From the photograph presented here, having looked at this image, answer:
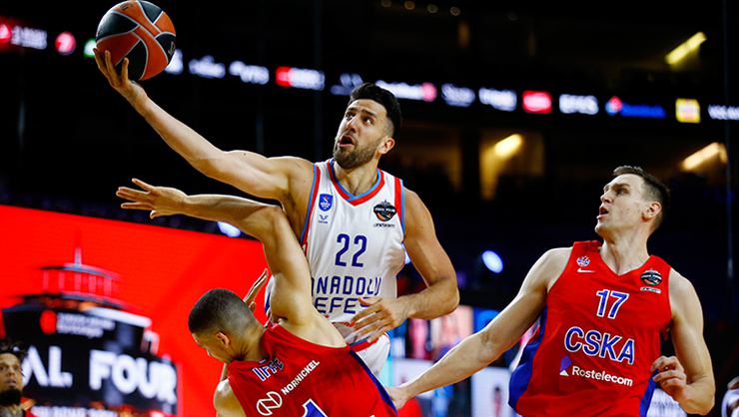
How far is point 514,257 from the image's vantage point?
100 ft

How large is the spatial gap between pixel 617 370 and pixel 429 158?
92.8 feet

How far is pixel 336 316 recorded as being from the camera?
372 inches

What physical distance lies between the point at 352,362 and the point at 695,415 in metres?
15.8

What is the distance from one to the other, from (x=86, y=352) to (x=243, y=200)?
28.7 ft

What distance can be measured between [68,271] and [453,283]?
8.12 meters

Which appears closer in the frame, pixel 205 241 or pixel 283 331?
pixel 283 331

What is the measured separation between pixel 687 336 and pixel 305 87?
74.6ft

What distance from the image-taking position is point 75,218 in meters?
17.8

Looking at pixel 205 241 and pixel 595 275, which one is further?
pixel 205 241

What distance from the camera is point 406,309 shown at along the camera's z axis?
8844 millimetres

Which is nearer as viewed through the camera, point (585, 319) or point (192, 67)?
point (585, 319)

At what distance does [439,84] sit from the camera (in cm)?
3369

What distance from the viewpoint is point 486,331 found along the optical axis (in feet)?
31.1

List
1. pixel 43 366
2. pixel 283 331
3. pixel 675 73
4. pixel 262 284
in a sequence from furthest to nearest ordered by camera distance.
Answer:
pixel 675 73
pixel 43 366
pixel 262 284
pixel 283 331

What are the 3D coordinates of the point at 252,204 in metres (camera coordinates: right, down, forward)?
(-0.52, -0.02, 8.52)

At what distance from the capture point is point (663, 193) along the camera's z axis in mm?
9336

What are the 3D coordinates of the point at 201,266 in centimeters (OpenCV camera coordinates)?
(-164, 57, 1886)

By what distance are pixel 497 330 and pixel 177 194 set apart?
6.20 ft

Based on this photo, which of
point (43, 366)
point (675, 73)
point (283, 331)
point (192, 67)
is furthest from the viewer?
point (675, 73)

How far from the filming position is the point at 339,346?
8102 millimetres

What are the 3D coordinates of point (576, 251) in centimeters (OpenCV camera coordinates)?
(99, 21, 924)

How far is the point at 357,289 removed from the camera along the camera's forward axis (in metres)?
9.48
